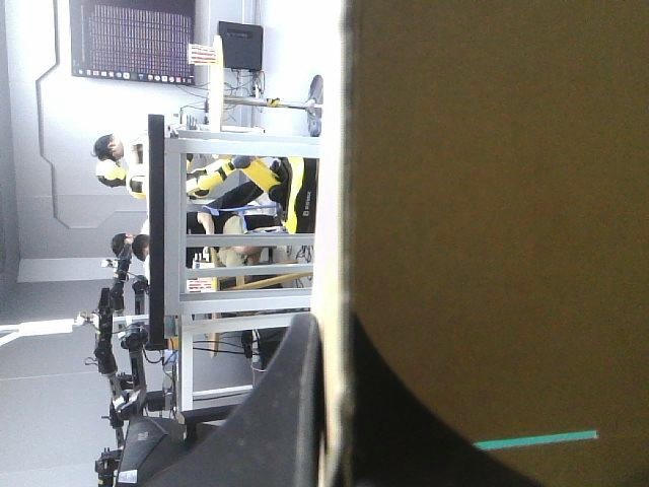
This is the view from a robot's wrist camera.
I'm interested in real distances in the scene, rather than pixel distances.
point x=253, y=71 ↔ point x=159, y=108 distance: 0.92 meters
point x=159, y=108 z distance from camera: 4.60 meters
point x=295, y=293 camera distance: 1.87 meters
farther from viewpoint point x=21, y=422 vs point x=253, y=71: point x=253, y=71
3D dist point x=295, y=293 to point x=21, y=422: 2.37 meters
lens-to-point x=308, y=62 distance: 3.62 meters
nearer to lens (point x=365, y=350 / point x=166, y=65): point x=365, y=350
